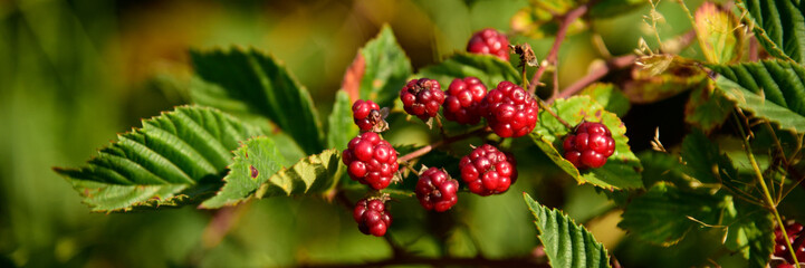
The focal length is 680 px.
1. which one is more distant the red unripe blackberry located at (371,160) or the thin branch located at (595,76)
the thin branch
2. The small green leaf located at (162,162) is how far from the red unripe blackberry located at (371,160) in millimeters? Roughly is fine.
57 mm
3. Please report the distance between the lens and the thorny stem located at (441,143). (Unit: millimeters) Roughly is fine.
164 mm
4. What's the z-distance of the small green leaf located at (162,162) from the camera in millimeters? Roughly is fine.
167 mm
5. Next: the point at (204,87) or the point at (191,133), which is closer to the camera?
the point at (191,133)
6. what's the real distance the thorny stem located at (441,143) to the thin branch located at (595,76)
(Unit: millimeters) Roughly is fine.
49 mm
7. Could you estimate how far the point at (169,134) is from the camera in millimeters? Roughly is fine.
170 mm
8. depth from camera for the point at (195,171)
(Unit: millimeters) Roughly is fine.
171 mm
